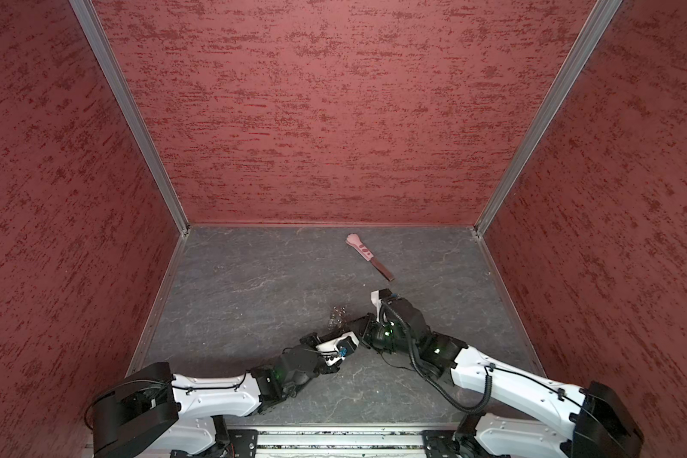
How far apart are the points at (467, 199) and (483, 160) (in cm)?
16.6
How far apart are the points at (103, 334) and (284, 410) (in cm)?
51.2
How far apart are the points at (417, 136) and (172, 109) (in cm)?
74.7
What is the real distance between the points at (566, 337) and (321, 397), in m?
0.68
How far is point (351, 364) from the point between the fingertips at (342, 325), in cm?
17.0
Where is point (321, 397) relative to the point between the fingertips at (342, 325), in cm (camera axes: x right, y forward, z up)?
-5.3, 4.7, -20.2
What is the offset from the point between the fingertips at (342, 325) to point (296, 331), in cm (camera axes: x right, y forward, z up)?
-12.9, 16.5, -5.7
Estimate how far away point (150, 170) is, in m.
1.04
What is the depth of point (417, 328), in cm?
59.6
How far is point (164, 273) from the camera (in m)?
1.14
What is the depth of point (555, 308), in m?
0.90
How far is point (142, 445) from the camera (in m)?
0.45
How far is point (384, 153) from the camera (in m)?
1.01
